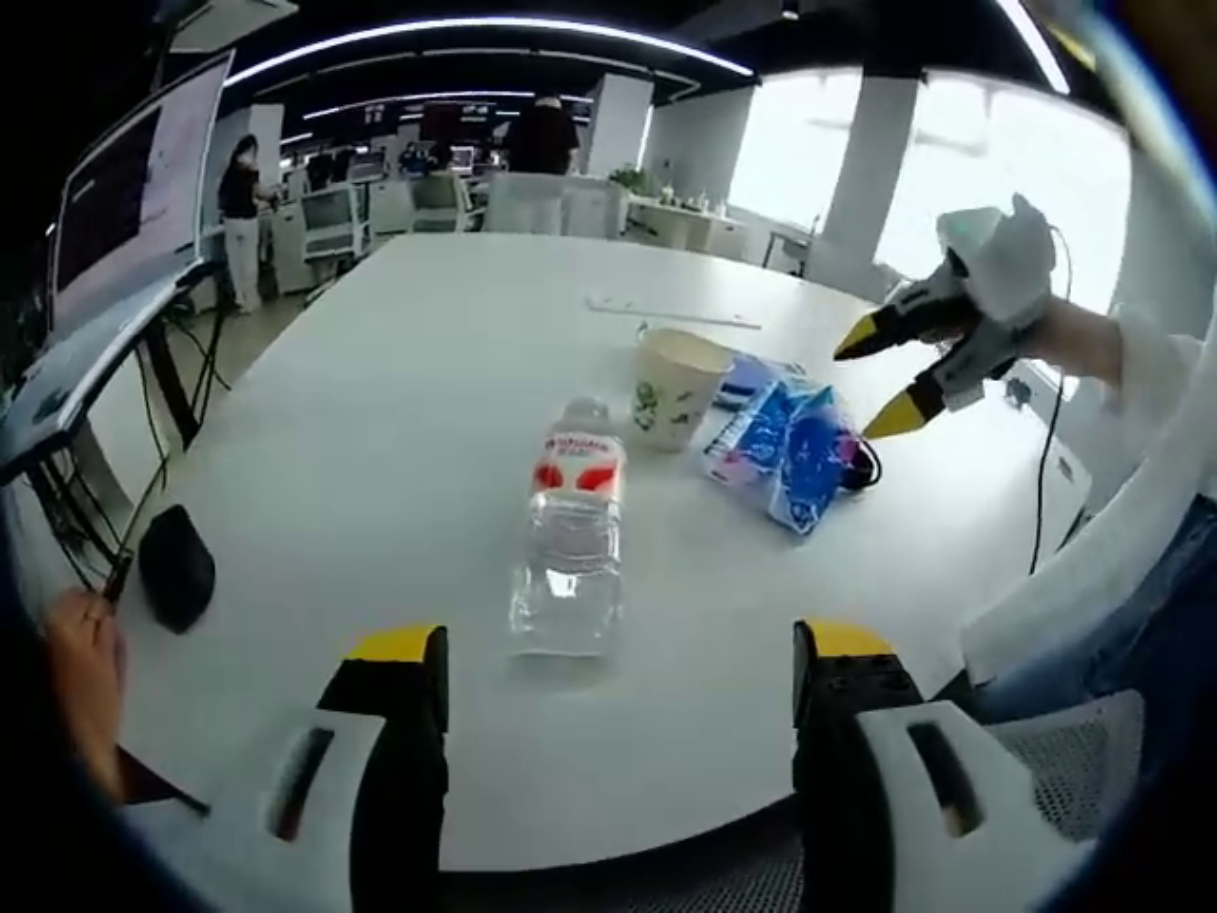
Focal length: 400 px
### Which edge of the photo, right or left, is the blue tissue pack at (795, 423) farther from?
left

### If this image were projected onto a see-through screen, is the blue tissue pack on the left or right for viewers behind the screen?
left

